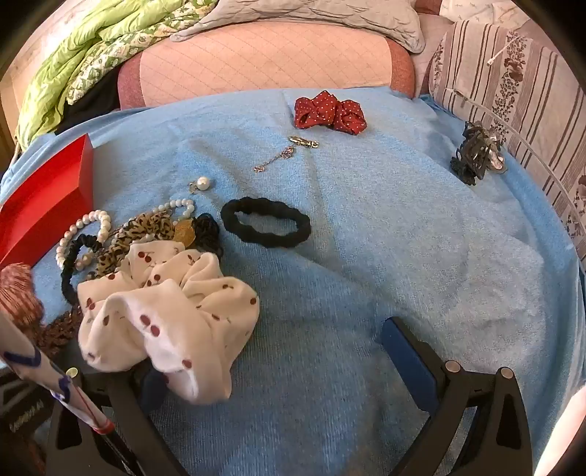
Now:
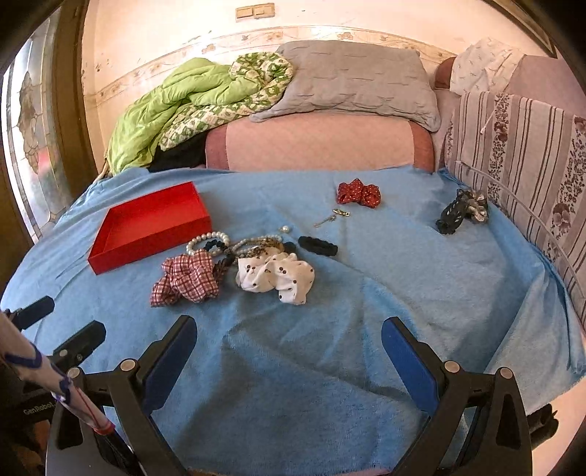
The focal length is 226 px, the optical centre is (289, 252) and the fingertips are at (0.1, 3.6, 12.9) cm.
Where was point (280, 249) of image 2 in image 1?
[183, 240]
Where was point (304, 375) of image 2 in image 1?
out of view
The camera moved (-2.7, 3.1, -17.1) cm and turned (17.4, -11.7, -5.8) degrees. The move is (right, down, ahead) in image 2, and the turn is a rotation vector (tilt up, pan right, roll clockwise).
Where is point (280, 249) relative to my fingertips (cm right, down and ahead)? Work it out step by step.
Same point in image 1: (183, 240)
Lens distortion: small
Corrected for the turn = (183, 240) rotated by (-17.4, 11.7, 5.8) degrees = (232, 300)
Shift in y = 300 − 249 = 51 px
Pixels from centre = 300 − 252 = 48 px
Depth = (focal length × move down − pixels from centre × move ahead) ÷ shift = (226 × 3.1 − 48 × (-17.1)) ÷ 51 = (700.6 − (-820.8)) ÷ 51 = 1521.4 ÷ 51 = 29.8 cm
Right of the camera = (x − centre x) × depth ÷ focal length = (280 − 289) × 29.8 ÷ 226 = -1.2 cm
Down from the camera = (y − centre y) × depth ÷ focal length = (249 − 252) × 29.8 ÷ 226 = -0.4 cm
From the fingertips = (right, down, depth) − fingertips = (-1.2, -0.4, 29.8) − (0.1, 3.6, 12.9) = (-1.3, -4.0, 16.9) cm
Between the fingers? no
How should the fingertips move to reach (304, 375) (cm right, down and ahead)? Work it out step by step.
Same point in image 1: out of view, so can't triangulate
Depth by eye ≈ 16.5 cm
Right of the camera ≈ 1.3 cm
Down from the camera ≈ 10.1 cm
From the fingertips = (right, down, depth) − fingertips = (1.3, 10.1, 16.5) − (0.1, 3.6, 12.9) = (1.2, 6.5, 3.6) cm
Between the fingers? no
